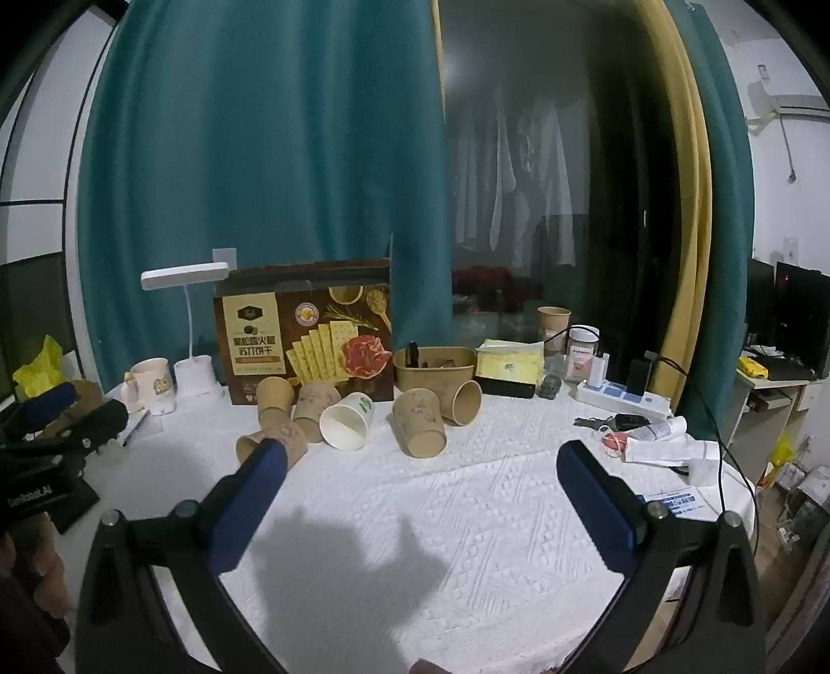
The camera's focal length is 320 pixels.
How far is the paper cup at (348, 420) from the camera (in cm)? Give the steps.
Actual span ~ 7.2 cm
Endpoints: (321, 412), (369, 426)
Span in pixels = sqrt((369 - 321)**2 + (426 - 412)**2) = 50 px
Distance = focal length * actual span / span in pixels = 320 * 7.2 / 50 = 46.1 cm
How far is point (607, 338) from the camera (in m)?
1.08
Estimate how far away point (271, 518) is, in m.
0.30
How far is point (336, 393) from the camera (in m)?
0.50
